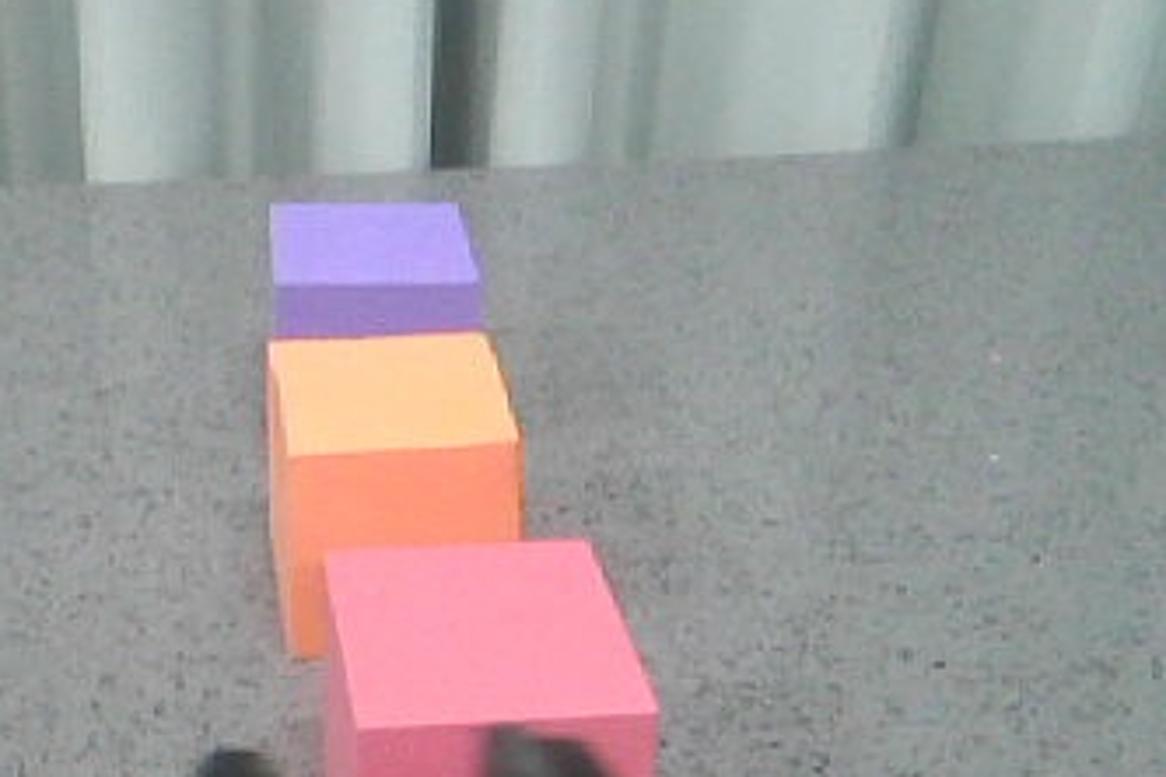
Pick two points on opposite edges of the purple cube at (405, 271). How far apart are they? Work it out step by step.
Actual size ~ 6.0 cm
Endpoints: (274, 271), (477, 271)
Size in pixels = 477 - 274 = 203 px
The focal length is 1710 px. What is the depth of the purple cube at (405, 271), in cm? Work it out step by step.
Distance = focal length * actual size / size in pixels = 1710 * 6.0 / 203 = 50.5 cm
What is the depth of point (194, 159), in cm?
73.6
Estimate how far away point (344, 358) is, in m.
0.45
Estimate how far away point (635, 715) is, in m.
0.33
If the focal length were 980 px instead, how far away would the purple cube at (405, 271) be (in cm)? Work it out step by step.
Distance = focal length * actual size / size in pixels = 980 * 6.0 / 203 = 29.0 cm
